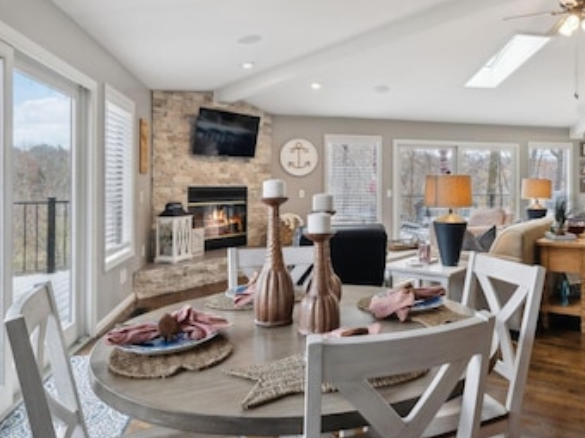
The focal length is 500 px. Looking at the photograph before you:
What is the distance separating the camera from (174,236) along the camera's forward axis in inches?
233

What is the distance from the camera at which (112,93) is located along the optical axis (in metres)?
4.61

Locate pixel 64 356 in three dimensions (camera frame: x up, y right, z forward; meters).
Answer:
(-0.40, -0.66, 1.69)

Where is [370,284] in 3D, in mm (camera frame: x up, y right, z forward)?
(-471, 591, 3650)

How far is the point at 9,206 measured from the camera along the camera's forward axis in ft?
9.67

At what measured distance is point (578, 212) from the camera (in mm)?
8151

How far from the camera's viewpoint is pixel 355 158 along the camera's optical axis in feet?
26.3

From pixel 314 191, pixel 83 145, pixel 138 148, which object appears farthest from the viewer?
pixel 314 191

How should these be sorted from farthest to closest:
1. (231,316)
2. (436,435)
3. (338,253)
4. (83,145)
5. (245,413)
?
1. (83,145)
2. (338,253)
3. (231,316)
4. (436,435)
5. (245,413)

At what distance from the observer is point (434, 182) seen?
10.6ft

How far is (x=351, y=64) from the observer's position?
5906 millimetres

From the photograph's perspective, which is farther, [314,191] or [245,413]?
[314,191]

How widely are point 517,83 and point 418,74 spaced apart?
4.95ft

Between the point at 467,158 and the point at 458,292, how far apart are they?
5577 mm

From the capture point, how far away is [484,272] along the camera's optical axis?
2.00 meters

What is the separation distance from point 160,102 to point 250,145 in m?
1.31

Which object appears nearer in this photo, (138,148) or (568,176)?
(138,148)

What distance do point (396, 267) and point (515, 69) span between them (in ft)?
13.3

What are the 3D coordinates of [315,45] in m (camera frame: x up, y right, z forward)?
(1.77, 0.25, 4.99)

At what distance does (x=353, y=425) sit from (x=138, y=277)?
4732 millimetres

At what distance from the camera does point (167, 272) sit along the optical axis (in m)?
5.67

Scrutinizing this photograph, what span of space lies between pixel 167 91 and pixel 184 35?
208 cm

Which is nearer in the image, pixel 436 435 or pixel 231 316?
pixel 436 435
